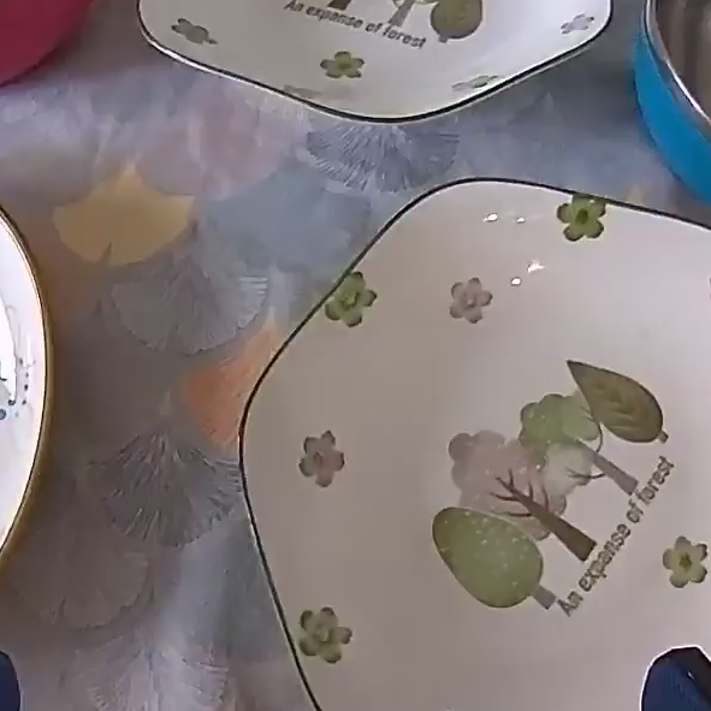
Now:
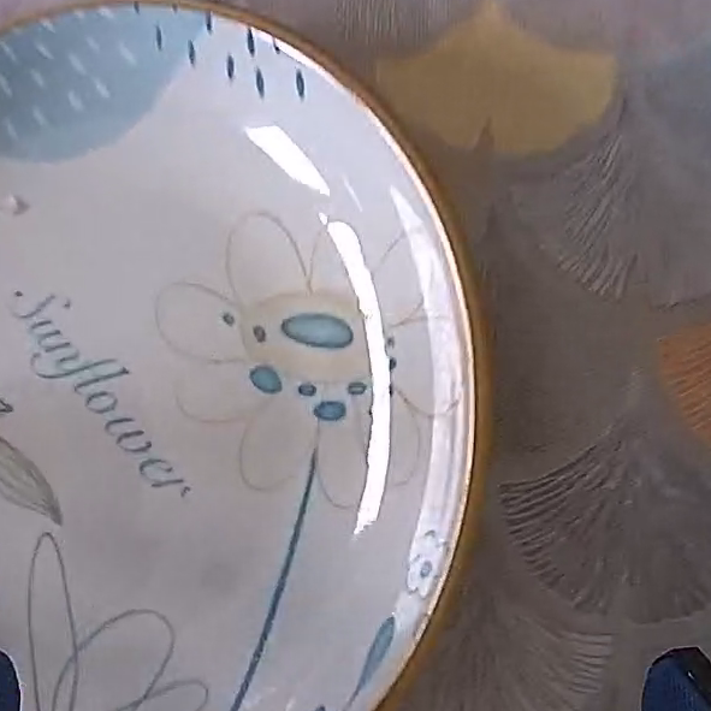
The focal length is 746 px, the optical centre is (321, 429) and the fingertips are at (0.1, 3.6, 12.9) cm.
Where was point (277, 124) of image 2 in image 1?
out of view
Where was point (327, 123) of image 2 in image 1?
[4, 253]
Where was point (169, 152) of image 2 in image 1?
out of view
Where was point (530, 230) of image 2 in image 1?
[118, 312]
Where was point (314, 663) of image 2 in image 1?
out of view
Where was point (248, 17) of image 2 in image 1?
out of view
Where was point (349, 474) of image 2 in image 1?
[4, 451]
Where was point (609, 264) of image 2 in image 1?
[160, 330]
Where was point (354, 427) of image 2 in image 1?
[8, 424]
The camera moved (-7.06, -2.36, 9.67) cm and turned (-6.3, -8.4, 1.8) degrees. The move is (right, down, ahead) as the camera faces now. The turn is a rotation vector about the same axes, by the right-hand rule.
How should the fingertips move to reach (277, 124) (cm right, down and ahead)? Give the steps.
In image 1: out of view, so can't triangulate
Estimated depth ≈ 13.3 cm
Right of the camera ≈ -0.8 cm
Down from the camera ≈ -5.8 cm
From the fingertips = (right, down, depth) - fingertips = (-0.8, -5.8, 13.3) - (0.1, 3.6, 12.9) = (-0.9, -9.4, 0.4) cm
Is that point where the fingertips would close? no
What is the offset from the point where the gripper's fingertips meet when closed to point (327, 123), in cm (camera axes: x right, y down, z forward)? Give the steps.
In image 1: (4, 253)
Lens distortion: too large to triangulate
Estimated depth ≈ 12.9 cm
Right of the camera ≈ 0.1 cm
Down from the camera ≈ -5.6 cm
From the fingertips = (right, down, depth) - fingertips = (0.1, -5.6, 12.9) - (0.1, 3.6, 12.9) = (0.0, -9.2, 0.0) cm
Is that point where the fingertips would close? no
